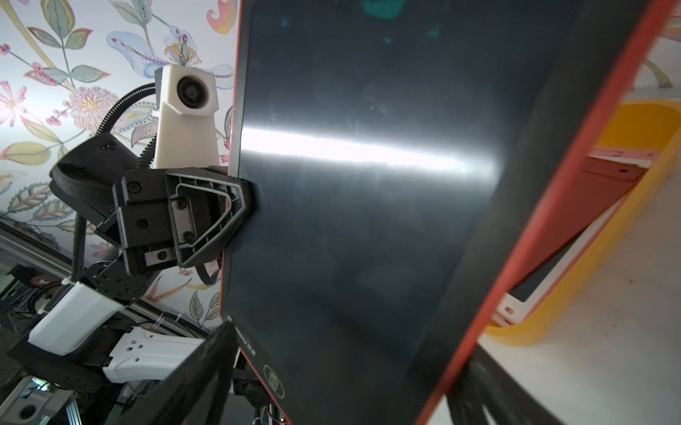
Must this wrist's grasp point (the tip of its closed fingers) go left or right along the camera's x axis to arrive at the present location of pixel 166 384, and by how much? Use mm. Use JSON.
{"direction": "left", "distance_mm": 47}

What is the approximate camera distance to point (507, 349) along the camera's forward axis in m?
0.292

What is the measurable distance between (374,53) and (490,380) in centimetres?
9.8

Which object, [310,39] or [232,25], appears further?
[232,25]

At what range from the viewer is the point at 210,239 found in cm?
14.6

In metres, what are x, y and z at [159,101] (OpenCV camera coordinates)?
(-0.119, -0.066, 0.163)

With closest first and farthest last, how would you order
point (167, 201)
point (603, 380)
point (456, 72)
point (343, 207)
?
point (456, 72), point (343, 207), point (167, 201), point (603, 380)

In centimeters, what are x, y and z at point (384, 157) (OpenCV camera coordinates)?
(1.7, -1.4, 7.7)

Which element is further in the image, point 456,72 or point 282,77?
point 282,77

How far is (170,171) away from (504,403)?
184 millimetres

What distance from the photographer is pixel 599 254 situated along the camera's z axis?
28.0 cm

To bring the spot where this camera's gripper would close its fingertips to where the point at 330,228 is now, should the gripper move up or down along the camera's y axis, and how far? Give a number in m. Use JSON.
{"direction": "up", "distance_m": 0.042}

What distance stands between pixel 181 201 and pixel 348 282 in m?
0.122

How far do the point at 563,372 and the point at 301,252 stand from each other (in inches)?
12.94

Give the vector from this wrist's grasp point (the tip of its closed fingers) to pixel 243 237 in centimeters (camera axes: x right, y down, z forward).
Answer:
(-5.3, -3.2, 4.6)

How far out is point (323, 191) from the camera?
0.318ft

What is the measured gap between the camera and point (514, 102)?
54mm

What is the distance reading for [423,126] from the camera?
68mm

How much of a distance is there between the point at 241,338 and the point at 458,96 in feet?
0.539

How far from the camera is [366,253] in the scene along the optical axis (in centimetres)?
8.6

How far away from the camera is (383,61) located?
0.246 feet

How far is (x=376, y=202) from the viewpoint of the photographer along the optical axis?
0.265ft

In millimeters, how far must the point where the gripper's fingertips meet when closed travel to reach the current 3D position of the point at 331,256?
31

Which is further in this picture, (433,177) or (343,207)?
(343,207)

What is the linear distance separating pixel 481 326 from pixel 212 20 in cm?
69.0

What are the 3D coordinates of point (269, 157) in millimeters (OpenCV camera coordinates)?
(-32, -22, 119)

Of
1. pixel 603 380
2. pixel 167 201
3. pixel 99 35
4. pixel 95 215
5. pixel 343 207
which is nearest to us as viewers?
pixel 343 207
